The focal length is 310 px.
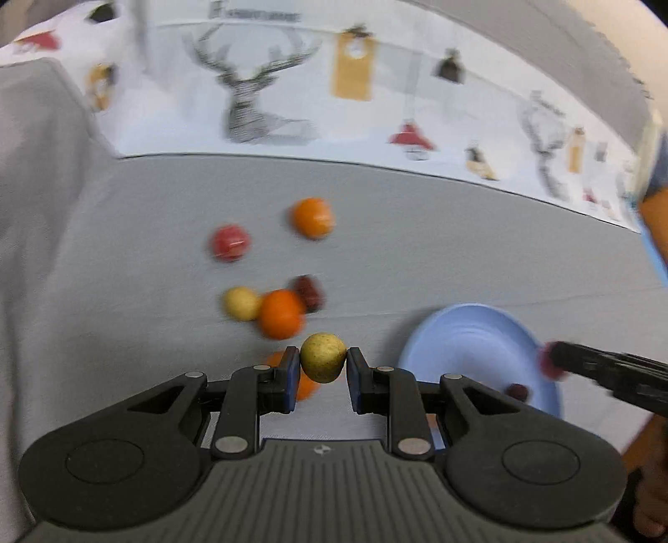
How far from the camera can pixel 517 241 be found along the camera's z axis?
38.8cm

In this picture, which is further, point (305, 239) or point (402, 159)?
point (402, 159)

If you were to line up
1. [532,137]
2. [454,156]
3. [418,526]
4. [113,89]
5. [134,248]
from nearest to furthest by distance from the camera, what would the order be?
[418,526]
[134,248]
[113,89]
[454,156]
[532,137]

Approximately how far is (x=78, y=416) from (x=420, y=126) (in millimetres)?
552

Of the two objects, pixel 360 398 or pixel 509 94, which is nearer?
pixel 360 398

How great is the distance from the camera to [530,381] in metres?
0.260

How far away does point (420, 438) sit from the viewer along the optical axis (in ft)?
0.205

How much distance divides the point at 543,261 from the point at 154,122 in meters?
0.583

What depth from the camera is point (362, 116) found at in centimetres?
40.9

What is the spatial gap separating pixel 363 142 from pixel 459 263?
21.3 cm

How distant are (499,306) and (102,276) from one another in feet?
1.325

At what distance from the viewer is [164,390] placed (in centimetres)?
7.9

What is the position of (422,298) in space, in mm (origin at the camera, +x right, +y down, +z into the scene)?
(95, 19, 293)

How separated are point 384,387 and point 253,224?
230 mm

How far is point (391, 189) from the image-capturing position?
1.215 ft

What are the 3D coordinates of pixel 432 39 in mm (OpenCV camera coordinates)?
(174, -388, 369)

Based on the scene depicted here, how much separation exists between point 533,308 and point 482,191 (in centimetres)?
20.4

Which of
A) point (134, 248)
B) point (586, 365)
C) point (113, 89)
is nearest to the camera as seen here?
point (586, 365)

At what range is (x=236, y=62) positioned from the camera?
347 mm

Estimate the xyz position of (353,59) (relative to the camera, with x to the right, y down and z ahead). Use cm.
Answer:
(4.2, -32.5, 37.7)

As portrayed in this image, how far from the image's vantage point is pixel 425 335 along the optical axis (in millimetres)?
248

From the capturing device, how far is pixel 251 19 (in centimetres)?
31.3
